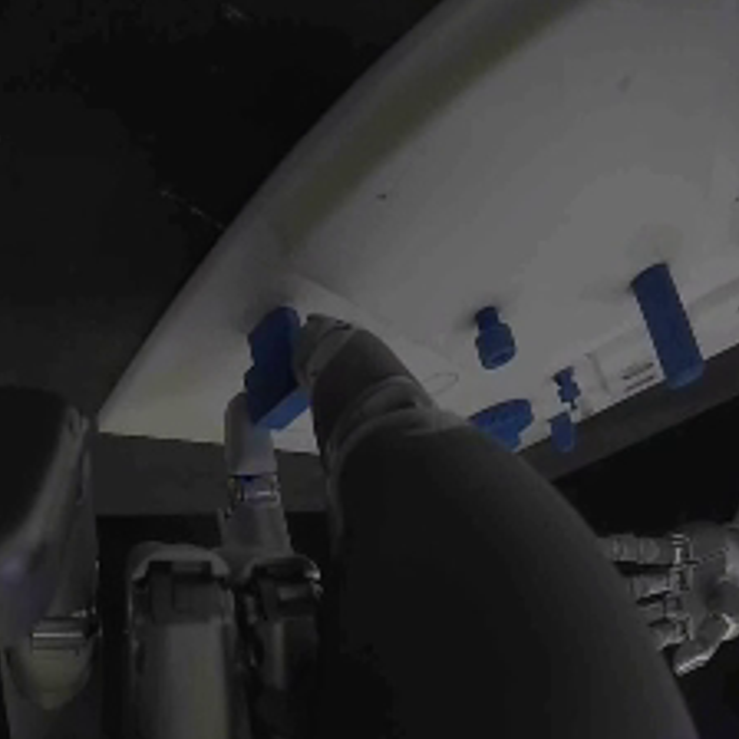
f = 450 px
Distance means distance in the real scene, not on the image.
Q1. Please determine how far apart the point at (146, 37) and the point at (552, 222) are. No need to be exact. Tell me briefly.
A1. Around 11 cm, point to point.

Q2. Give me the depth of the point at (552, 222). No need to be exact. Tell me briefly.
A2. It's roughly 12 cm from the lens.

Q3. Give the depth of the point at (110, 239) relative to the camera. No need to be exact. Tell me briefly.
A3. 11 cm or so.

